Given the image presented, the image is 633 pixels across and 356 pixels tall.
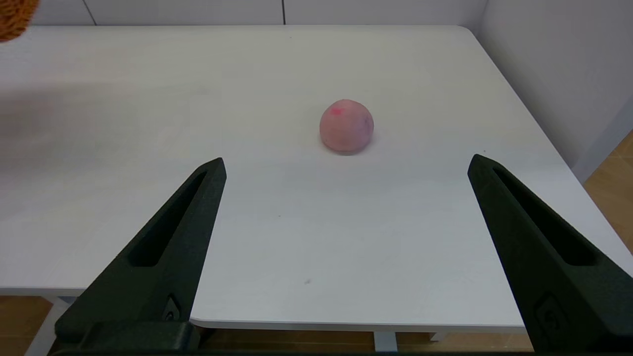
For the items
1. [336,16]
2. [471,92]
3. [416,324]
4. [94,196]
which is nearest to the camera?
[416,324]

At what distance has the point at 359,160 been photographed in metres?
0.355

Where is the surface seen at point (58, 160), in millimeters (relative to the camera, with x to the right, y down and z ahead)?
(-298, -22, 364)

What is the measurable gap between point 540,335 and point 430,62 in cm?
51.0

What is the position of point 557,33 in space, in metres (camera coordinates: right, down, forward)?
(0.318, -0.193, 0.419)

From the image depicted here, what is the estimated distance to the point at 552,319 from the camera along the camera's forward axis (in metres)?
0.076

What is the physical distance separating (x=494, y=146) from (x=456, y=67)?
19.2 cm

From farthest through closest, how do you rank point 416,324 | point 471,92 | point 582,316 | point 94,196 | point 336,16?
1. point 336,16
2. point 471,92
3. point 94,196
4. point 416,324
5. point 582,316

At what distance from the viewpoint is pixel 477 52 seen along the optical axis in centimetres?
54.3

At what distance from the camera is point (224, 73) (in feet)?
1.638

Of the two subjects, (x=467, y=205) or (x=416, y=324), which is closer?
(x=416, y=324)

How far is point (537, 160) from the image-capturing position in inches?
13.81

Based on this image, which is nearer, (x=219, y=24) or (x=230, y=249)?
(x=230, y=249)

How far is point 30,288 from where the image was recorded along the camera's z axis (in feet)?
0.844

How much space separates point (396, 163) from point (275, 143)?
0.141 m

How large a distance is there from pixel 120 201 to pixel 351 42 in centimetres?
45.0

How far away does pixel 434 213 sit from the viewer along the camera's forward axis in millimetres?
302

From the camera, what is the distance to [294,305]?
0.797 feet

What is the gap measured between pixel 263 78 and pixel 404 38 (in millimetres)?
280

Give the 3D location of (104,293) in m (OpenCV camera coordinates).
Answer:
(-0.045, 0.024, 0.067)

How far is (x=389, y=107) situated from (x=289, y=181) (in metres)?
0.185

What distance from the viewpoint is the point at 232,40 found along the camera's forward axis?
58.6 cm

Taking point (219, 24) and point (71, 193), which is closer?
point (71, 193)
